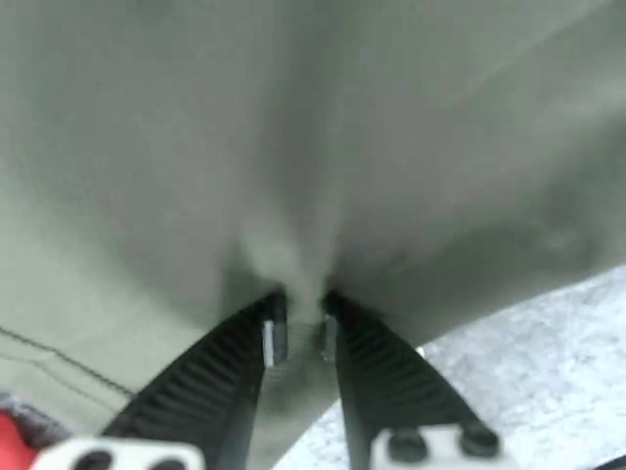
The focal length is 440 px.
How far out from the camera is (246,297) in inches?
4.57

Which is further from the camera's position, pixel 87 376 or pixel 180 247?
pixel 87 376

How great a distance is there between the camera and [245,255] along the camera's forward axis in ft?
0.353

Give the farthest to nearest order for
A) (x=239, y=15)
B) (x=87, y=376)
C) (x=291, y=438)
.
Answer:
(x=291, y=438), (x=87, y=376), (x=239, y=15)

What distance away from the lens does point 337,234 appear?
0.106 meters

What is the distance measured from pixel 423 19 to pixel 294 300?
2.83 inches

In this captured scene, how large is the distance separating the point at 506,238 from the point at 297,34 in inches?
2.76

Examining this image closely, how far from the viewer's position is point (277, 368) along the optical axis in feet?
0.437

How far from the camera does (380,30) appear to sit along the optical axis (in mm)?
82

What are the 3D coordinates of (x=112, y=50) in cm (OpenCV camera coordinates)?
(-3.5, -3.2, 7.8)

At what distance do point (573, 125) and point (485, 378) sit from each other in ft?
0.304

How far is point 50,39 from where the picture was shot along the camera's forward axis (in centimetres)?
7.5

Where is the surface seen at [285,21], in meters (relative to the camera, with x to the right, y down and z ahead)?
(-0.005, -0.039, 0.080)

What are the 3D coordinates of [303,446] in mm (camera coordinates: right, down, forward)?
(-3, 80, 168)

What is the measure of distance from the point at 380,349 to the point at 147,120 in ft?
0.225

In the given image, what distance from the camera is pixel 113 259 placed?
10.4 cm

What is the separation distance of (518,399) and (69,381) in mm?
152

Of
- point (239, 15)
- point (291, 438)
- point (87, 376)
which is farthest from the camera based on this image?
point (291, 438)

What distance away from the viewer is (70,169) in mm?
90

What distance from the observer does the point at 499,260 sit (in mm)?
115

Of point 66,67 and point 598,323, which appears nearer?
point 66,67

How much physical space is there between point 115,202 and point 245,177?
1.11 inches

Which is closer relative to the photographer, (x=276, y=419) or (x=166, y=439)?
(x=166, y=439)
